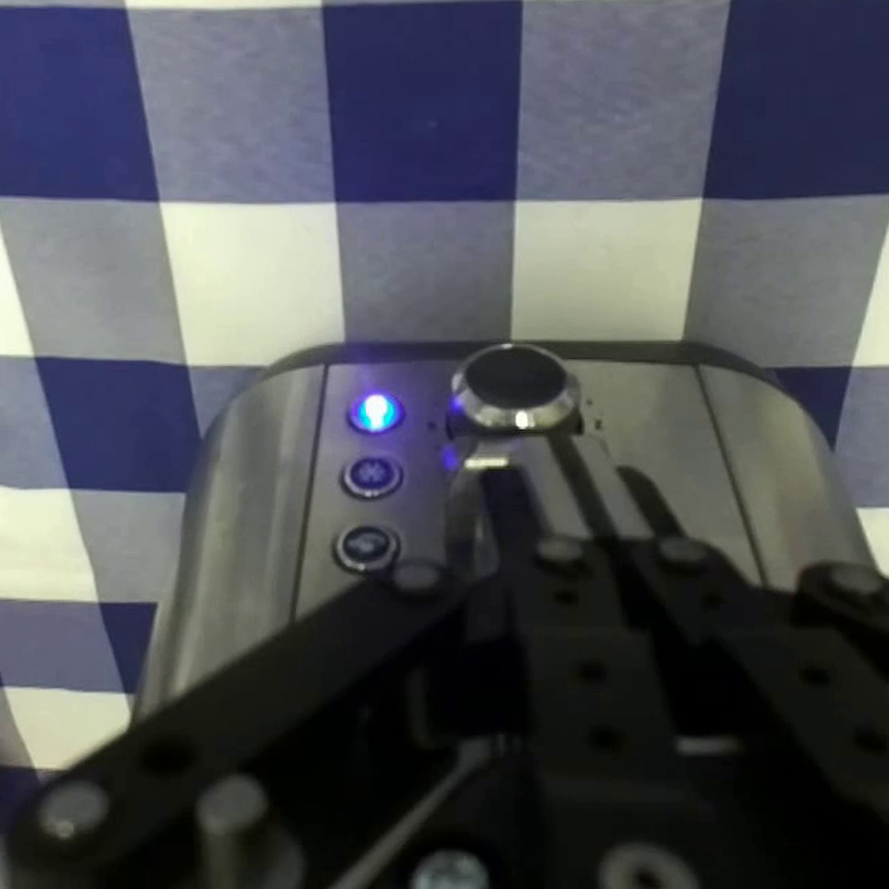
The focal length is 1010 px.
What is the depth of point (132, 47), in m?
0.22
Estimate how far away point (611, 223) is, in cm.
22.5
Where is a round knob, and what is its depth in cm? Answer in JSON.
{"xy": [512, 384], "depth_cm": 19.6}
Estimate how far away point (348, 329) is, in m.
0.25
